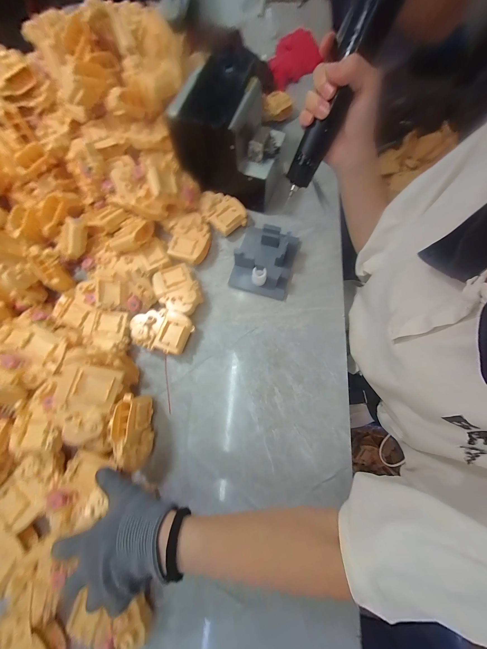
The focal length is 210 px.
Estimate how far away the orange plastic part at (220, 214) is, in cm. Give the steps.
Edge pixels: (199, 211), (246, 211)
Actual size ~ 9.7 cm
Apparent size = 246 - 199 = 47 px
Depth = focal length * actual size / apparent size = 210 * 9.7 / 47 = 43.3 cm
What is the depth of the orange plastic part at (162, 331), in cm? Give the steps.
Edge pixels: (129, 329), (194, 329)
Actual size ~ 11.3 cm
Apparent size = 194 - 129 = 65 px
Depth = focal length * actual size / apparent size = 210 * 11.3 / 65 = 36.5 cm
